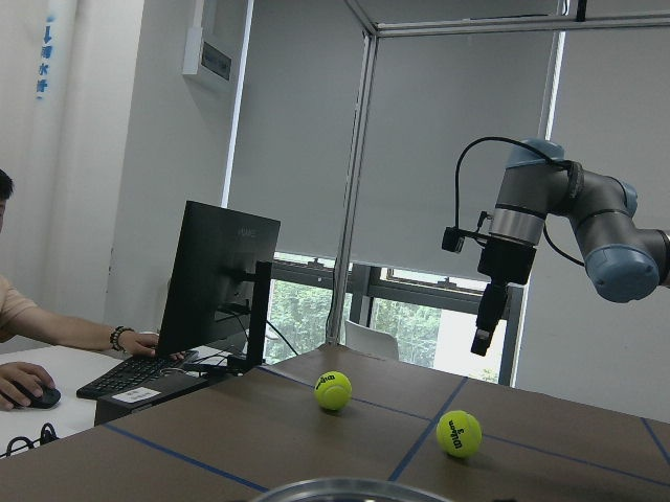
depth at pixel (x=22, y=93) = 6.7 ft
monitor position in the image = (x=214, y=277)
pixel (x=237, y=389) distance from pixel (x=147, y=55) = 5.8 ft
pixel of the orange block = not in this picture
